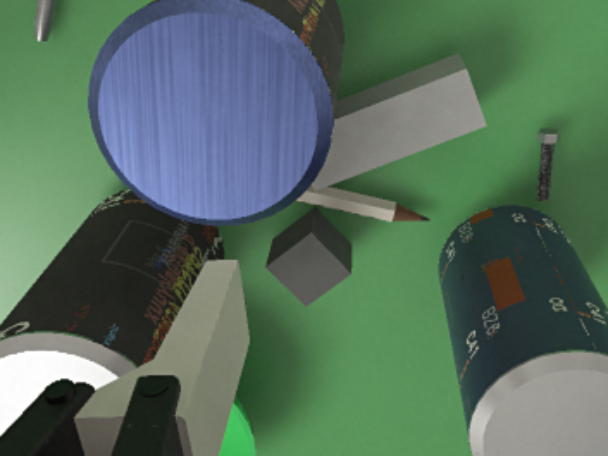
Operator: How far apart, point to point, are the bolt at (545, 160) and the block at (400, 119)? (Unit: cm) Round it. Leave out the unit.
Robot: 7
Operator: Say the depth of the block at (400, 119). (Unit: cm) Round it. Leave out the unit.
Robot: 29
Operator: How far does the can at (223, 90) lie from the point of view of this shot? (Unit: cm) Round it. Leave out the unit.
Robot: 19
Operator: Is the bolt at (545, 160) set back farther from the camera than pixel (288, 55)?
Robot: Yes.
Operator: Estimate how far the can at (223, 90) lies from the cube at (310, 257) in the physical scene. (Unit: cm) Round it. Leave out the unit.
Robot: 14
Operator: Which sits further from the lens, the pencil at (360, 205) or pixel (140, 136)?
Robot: pencil at (360, 205)
